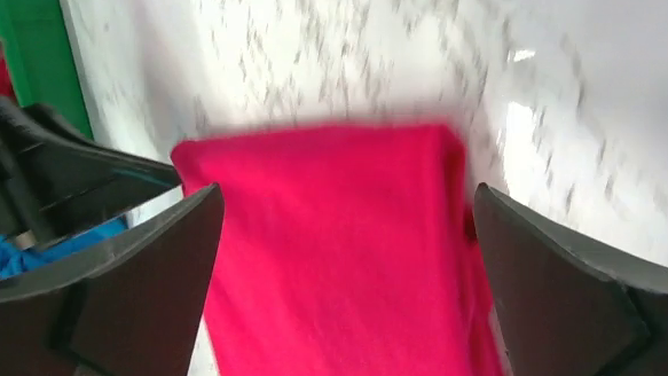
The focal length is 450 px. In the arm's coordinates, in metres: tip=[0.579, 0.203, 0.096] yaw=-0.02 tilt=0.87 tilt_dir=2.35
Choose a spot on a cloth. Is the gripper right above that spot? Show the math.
Cloth: at (348, 302)
Spot straight below the gripper: (429, 154)
Gap right in the picture ≈ -0.047 m
Gap up in the picture ≈ -0.098 m
Picture right, in the arm's axes = (cos(yaw), sin(yaw)) = (cos(-0.02), sin(-0.02)) = (1.000, -0.020)
Picture up, in the arm's axes = (-sin(yaw), cos(yaw)) = (0.020, 1.000)
Move = gap right × picture right + gap up × picture up = -0.047 × (1.000, -0.020) + (-0.098) × (0.020, 1.000) = (-0.049, -0.097) m
New position = tip + move = (0.579, 0.203) + (-0.049, -0.097) = (0.530, 0.106) m
Length of the move = √((-0.049)² + (-0.097)²) = 0.109 m
Lined up (within 0.02 m)? 0.109 ≥ 0.02, so no
